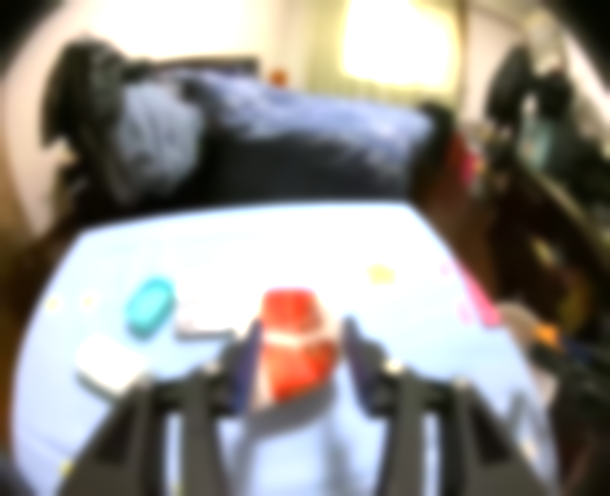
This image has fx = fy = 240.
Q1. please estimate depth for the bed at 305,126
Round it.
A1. The camera is separated from the bed at 305,126 by 55 cm.

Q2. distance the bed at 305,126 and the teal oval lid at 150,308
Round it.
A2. The direct distance between the bed at 305,126 and the teal oval lid at 150,308 works out to 57 cm.

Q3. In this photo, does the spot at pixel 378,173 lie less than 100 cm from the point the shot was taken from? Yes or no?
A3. Yes.

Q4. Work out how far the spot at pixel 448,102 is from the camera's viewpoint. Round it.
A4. The spot at pixel 448,102 has a depth from the camera of 189 cm.

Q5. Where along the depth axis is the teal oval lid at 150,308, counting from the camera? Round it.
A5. The teal oval lid at 150,308 sits 18 cm from the camera.

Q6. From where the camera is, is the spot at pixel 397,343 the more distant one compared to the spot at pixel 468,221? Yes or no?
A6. No.

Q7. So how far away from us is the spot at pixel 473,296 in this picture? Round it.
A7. From where the picture was taken, the spot at pixel 473,296 is about 21 cm away.

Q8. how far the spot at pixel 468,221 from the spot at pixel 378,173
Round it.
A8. The estimated distance from the spot at pixel 378,173 to the spot at pixel 468,221 is 135 cm.

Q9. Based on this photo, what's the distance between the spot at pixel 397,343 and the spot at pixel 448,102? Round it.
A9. The real-world distance between the spot at pixel 397,343 and the spot at pixel 448,102 is approximately 312 cm.

